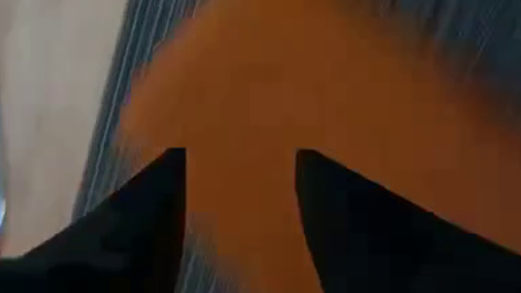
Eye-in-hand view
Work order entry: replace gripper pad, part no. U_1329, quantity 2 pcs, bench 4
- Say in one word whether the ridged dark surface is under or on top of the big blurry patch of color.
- Under
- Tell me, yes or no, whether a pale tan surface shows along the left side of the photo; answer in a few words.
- Yes, at the left.
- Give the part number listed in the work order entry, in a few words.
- U_1329
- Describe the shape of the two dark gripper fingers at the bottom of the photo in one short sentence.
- They are wedge-like, with slanted outer edges that rise to narrow tips.
- What distance separates the spot seen at (344, 101) from the camera? [mm]
- 179 millimeters
